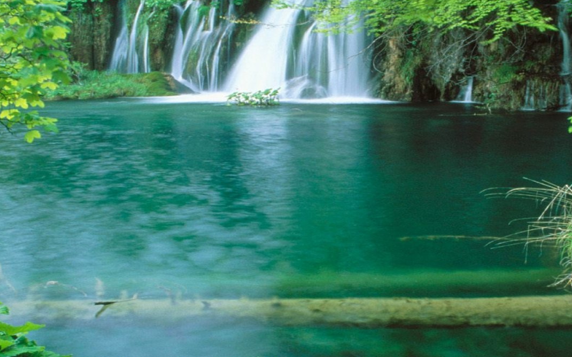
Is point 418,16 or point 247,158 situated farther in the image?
point 418,16

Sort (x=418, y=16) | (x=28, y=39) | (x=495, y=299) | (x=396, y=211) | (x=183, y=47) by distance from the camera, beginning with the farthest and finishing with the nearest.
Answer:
(x=183, y=47), (x=418, y=16), (x=396, y=211), (x=495, y=299), (x=28, y=39)

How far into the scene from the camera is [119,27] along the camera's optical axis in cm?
3340

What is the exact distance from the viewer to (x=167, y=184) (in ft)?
39.7

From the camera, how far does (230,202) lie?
1066 cm

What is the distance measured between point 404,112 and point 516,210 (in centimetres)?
1162

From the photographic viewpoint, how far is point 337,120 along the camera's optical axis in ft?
63.6

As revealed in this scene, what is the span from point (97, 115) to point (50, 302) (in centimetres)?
1695

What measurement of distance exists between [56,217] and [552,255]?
6.43 meters

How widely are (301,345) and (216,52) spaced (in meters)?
24.0

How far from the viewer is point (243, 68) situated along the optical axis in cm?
2713

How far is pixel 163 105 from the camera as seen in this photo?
2474 cm

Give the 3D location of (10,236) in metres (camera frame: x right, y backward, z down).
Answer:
(-3.28, -9.01, 0.71)

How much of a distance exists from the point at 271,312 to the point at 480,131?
12.0m

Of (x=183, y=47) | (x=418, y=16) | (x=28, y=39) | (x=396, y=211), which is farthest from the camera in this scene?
(x=183, y=47)

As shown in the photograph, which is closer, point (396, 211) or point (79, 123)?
point (396, 211)

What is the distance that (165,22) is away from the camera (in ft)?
102

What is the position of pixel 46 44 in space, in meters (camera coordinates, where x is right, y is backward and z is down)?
(-1.22, -3.89, -0.68)

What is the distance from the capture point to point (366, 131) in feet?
56.6

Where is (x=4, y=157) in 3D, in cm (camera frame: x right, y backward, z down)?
(-573, -1550, -41)

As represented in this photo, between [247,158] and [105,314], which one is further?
[247,158]

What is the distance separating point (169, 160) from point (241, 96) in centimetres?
998

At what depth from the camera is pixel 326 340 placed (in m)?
5.30
